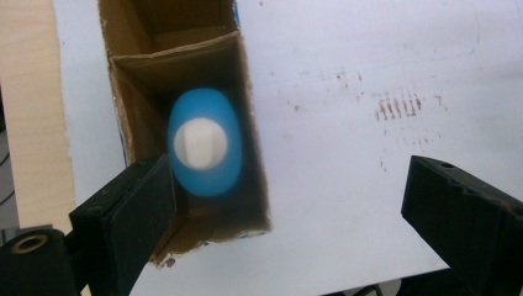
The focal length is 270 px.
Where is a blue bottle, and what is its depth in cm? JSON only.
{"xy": [204, 141], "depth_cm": 18.0}
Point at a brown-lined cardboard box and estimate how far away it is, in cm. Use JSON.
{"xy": [175, 41], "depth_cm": 35.8}
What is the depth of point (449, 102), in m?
0.393
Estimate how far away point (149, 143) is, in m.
0.246
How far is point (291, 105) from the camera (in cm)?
37.2
